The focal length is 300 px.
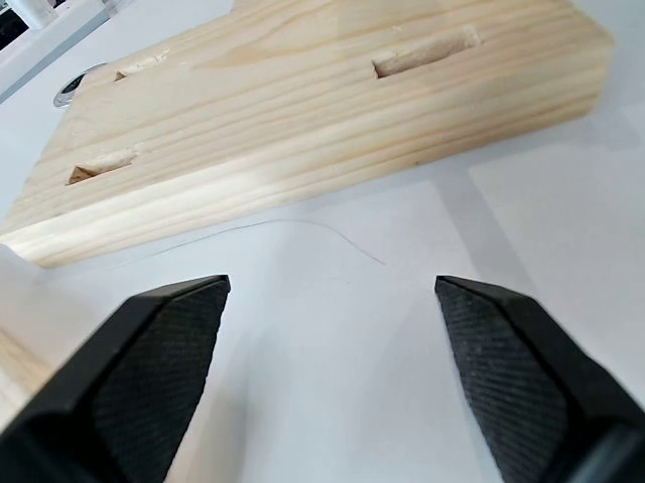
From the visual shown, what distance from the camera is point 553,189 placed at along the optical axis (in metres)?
0.111

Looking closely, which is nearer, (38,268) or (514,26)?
(514,26)

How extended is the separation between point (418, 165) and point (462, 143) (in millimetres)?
19

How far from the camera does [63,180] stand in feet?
0.473

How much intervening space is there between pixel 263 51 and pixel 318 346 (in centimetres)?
14.9

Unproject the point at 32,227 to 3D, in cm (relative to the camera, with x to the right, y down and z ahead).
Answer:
(-13.2, -1.6, 13.6)

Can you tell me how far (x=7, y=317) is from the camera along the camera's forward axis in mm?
152

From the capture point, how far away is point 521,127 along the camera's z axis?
124mm

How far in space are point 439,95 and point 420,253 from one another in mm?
57

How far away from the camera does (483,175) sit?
122 mm

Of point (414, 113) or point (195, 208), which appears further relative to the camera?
point (195, 208)

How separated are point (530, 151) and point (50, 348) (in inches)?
8.66

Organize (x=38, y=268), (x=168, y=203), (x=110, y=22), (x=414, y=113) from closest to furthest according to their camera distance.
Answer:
(x=414, y=113) < (x=168, y=203) < (x=38, y=268) < (x=110, y=22)

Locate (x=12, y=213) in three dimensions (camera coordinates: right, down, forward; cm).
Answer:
(-15.0, -2.4, 14.3)

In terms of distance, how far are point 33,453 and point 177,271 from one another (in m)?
0.104

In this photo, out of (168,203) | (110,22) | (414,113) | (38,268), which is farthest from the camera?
(110,22)

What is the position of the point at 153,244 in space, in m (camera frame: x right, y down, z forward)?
(-0.087, -0.010, 0.151)

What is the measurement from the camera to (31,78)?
0.343 meters

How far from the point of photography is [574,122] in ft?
0.403

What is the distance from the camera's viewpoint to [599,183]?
0.107 meters

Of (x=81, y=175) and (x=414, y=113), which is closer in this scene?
(x=414, y=113)

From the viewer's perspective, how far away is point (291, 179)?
13.2 cm

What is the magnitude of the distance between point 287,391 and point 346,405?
0.065ft
